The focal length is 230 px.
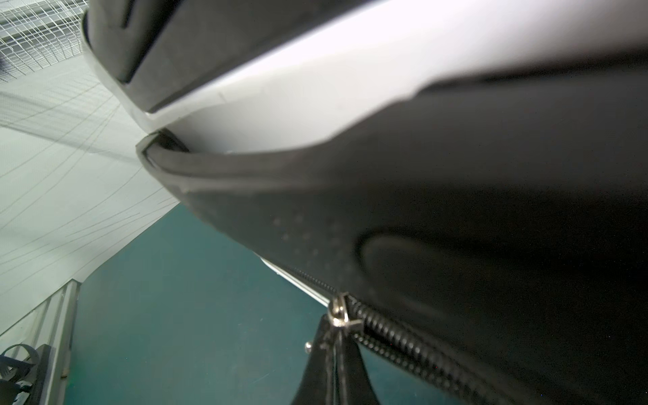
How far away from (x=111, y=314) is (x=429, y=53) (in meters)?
0.498

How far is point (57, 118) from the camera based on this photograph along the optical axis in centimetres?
42.2

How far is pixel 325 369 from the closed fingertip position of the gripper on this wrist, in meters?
0.023

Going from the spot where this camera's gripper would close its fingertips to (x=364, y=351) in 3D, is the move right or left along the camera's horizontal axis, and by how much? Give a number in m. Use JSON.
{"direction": "right", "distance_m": 0.026}

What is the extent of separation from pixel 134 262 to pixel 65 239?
0.576 ft

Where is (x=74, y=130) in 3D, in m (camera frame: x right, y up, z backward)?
(-0.481, 0.125, -0.436)

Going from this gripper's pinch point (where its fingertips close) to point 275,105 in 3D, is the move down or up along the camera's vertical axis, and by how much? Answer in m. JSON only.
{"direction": "up", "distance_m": 0.074}

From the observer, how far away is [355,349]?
0.251 ft

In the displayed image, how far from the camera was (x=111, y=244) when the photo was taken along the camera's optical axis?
20.24 inches

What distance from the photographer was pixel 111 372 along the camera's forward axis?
265 mm

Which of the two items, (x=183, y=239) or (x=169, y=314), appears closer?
(x=169, y=314)

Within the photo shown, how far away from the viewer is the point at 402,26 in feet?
0.137

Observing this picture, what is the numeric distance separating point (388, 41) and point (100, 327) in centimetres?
49.3

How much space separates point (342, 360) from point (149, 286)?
1.339ft

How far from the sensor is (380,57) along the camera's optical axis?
0.148ft

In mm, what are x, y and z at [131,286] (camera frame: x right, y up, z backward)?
(-326, -135, -383)

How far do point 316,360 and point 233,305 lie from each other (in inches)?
8.90

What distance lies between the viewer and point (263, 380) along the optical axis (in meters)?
0.190

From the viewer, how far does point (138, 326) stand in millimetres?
303

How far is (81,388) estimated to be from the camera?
0.875ft

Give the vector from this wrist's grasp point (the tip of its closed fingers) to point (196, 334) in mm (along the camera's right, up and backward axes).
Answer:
(-148, -89, -160)

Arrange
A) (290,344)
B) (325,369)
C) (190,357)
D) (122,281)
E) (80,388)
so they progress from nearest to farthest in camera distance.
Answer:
1. (325,369)
2. (290,344)
3. (190,357)
4. (80,388)
5. (122,281)

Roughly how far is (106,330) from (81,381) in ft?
0.206

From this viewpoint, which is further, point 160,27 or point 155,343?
point 155,343

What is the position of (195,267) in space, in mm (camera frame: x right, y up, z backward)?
(-198, -95, -348)

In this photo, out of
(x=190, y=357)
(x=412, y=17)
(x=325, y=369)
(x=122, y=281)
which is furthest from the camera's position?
(x=122, y=281)

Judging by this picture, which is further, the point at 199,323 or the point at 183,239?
the point at 183,239
